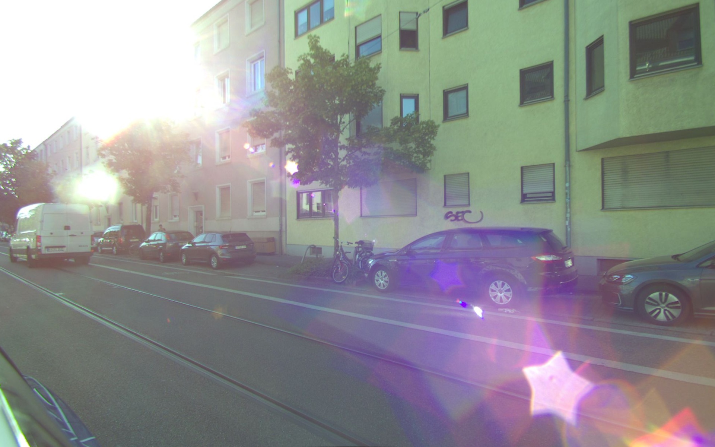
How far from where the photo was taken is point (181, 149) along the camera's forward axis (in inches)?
850

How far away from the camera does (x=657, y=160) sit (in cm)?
862

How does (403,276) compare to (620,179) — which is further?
(620,179)

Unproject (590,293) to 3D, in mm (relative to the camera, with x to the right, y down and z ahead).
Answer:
(5078, 1473, 7912)

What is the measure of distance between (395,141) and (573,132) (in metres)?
4.74

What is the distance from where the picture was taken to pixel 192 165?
24043 millimetres

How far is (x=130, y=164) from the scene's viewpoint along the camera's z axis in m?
20.1

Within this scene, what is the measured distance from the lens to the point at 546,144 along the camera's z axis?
10.2 m

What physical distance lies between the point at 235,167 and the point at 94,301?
13.6 meters

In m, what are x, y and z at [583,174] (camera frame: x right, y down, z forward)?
(5.97, -1.19, 9.59)

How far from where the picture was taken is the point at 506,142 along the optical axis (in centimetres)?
1082

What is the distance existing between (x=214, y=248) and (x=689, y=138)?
48.4ft

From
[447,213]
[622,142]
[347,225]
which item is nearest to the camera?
[622,142]

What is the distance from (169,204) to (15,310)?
20.6 metres

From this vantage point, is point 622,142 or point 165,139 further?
point 165,139

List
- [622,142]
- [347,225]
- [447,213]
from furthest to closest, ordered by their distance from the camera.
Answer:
[347,225] → [447,213] → [622,142]

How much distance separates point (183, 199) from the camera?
2471 cm

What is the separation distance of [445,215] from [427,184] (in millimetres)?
1220

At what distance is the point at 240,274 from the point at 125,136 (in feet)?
45.6

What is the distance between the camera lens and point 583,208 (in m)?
9.59

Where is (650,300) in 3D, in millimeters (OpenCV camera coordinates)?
(4643, 1176, 5785)

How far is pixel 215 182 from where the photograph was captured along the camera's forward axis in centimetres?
2195

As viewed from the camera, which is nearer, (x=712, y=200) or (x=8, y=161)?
(x=712, y=200)
